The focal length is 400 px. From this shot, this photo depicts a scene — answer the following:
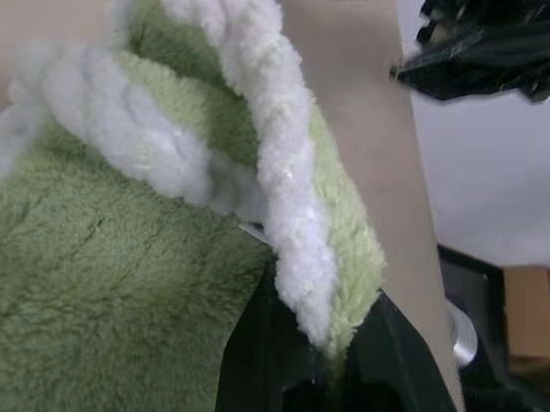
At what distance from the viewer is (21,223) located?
0.076 meters

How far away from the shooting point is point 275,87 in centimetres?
6.3

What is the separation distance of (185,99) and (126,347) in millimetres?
50

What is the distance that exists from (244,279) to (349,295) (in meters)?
0.037

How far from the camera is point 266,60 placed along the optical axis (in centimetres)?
6.4

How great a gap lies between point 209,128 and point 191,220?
2.6cm

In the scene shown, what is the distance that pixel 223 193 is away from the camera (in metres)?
0.084

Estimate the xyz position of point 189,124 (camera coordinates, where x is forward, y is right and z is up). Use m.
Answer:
(0.074, -0.016, 0.015)

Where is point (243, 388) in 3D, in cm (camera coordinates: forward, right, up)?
(5.7, -0.5, -2.7)

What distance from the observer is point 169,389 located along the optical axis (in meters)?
0.081

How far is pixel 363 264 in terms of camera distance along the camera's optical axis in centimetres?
6.4

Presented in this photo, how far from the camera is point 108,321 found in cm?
7.7

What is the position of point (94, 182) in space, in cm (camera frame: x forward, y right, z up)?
(8.3, -3.8, 0.5)

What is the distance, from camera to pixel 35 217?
7.8 cm

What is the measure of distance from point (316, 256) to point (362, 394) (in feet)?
0.071

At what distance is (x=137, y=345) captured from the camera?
0.079m

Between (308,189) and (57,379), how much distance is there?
0.189ft

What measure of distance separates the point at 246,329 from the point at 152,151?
35 mm
